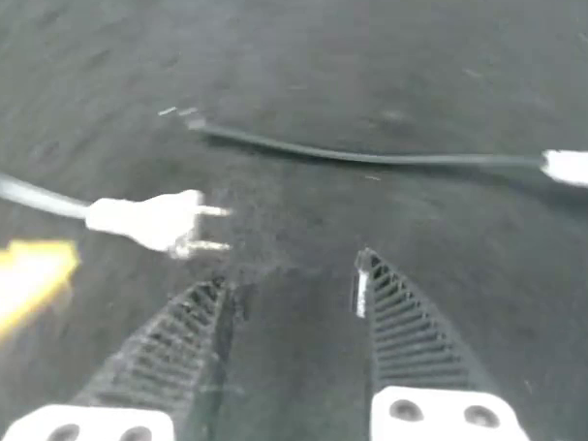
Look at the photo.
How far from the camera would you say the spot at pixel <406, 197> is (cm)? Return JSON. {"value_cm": 17.1}
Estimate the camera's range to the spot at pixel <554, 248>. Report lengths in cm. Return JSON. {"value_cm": 17.1}
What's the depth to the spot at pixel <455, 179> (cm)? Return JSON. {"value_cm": 17.2}
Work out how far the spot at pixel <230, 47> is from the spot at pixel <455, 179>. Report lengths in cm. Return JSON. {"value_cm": 10.2}
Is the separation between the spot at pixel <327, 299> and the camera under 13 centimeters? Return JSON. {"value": false}
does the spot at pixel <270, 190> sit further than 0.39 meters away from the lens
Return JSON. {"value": false}
